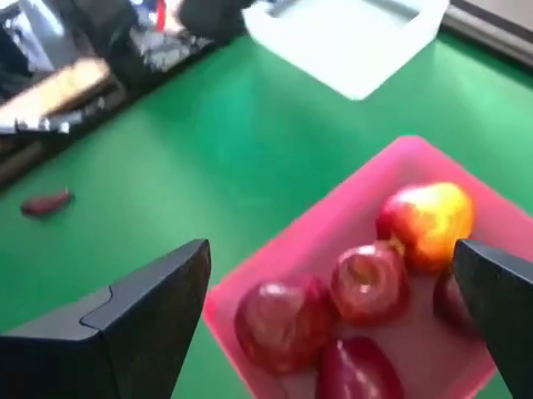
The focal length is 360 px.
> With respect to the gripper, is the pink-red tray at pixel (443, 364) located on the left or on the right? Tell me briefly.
Hmm, right.
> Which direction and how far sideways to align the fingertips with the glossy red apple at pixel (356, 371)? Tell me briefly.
Around 25 millimetres to the right.
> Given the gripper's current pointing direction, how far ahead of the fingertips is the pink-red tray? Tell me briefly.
About 141 millimetres along the axis.
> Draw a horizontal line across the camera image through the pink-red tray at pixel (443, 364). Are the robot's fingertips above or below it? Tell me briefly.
The robot's fingertips appear above the pink-red tray at pixel (443, 364) in the camera image.
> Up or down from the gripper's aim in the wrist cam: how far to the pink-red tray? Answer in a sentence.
Move 182 millimetres down.
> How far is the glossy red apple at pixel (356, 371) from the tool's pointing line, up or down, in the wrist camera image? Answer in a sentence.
That's 157 millimetres down, gripper frame.
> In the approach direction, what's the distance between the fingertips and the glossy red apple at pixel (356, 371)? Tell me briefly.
108 millimetres more.
